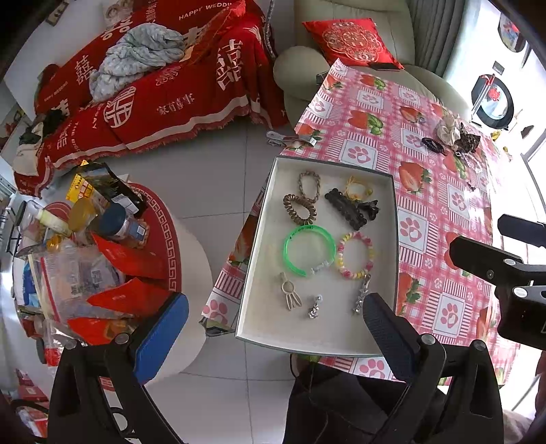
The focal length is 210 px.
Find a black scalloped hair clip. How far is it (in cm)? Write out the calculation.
Position in the image: (344, 204)
Endpoints: (330, 190), (362, 226)
Span in pixels = sqrt((362 - 330)**2 + (226 - 190)**2) = 48 px
Physical span ~ 7.9 cm
Depth = focal length * physical span / span in pixels = 210 * 7.9 / 48 = 34.6 cm
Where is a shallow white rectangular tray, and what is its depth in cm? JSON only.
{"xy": [266, 322], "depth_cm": 28.1}
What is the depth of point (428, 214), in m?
0.323
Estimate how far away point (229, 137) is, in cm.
111.5
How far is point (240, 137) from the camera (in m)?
1.109
